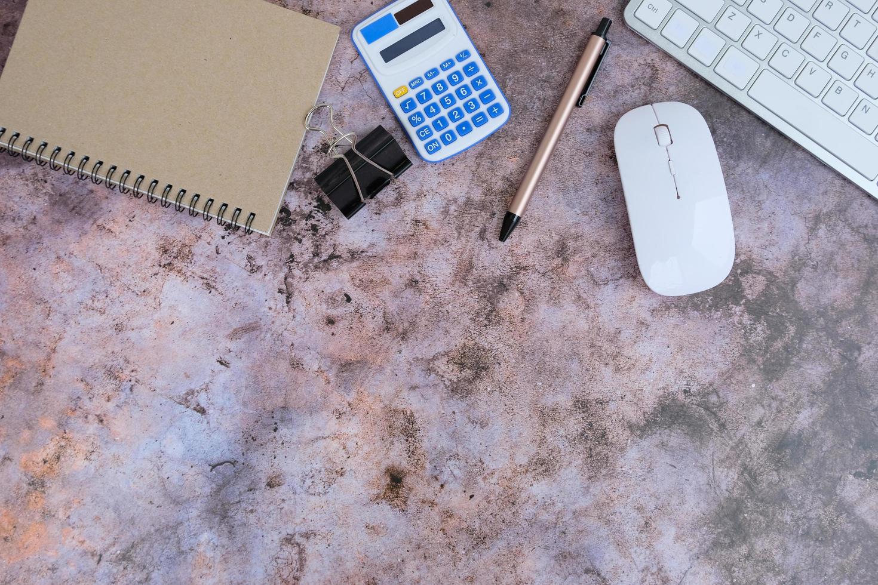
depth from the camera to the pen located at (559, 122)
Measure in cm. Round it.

34 centimetres

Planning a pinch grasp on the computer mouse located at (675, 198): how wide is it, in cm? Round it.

5 centimetres

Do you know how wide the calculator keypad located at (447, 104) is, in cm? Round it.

5 centimetres

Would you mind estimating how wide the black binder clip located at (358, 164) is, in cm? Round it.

5 centimetres

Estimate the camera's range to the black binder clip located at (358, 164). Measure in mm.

335 millimetres

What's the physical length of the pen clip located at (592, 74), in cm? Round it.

4 centimetres

